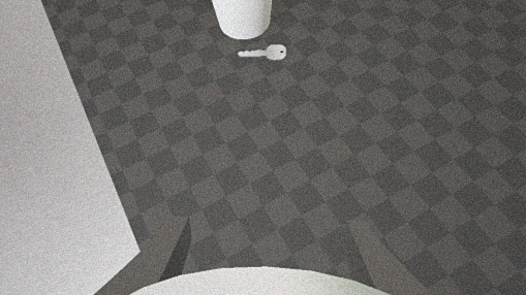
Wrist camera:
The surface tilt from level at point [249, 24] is 84°.
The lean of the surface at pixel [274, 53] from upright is 90°.
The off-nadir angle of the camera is 28°.
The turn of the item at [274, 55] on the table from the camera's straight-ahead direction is 86°.
